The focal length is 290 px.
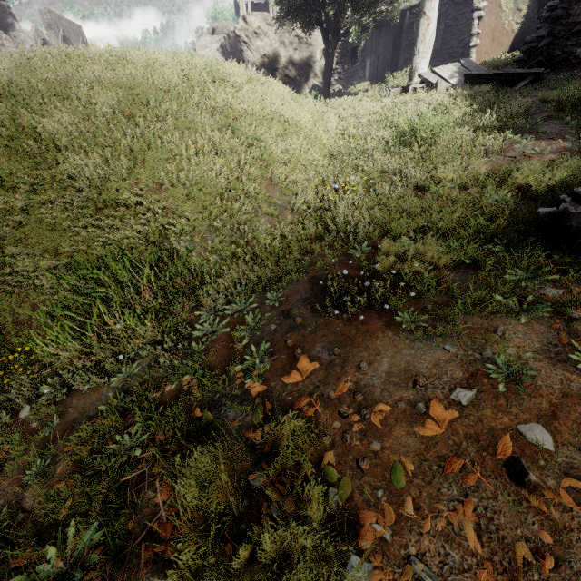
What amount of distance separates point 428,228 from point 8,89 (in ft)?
18.6

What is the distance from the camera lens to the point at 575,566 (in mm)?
1010

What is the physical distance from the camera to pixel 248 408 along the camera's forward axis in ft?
5.87

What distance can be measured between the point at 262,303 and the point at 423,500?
180 centimetres

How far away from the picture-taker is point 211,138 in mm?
3723

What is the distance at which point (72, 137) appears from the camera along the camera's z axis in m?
3.44

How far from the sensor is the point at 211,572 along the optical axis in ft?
3.71

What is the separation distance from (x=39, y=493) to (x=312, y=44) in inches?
928

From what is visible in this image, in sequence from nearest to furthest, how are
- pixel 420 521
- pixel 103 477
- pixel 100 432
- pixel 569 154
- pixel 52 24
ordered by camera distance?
1. pixel 420 521
2. pixel 103 477
3. pixel 100 432
4. pixel 569 154
5. pixel 52 24

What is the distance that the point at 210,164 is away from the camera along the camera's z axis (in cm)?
345

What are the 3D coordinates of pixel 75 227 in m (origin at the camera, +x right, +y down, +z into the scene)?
(-2.50, -0.73, 3.38)

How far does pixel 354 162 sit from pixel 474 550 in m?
4.56

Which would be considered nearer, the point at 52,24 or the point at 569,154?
the point at 569,154

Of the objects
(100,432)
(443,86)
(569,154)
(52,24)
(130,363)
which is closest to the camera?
(100,432)

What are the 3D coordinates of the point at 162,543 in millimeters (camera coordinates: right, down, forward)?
(-603, 1196, 1374)

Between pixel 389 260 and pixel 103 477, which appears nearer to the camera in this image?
pixel 103 477

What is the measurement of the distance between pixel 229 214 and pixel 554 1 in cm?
1056

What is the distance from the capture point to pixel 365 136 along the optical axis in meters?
5.82

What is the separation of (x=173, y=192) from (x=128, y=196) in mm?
490

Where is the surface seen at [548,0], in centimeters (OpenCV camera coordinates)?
(974, -1094, 1096)

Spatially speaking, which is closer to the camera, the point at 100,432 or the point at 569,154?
the point at 100,432

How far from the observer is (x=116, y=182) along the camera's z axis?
10.6ft

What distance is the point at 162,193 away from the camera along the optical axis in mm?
3277
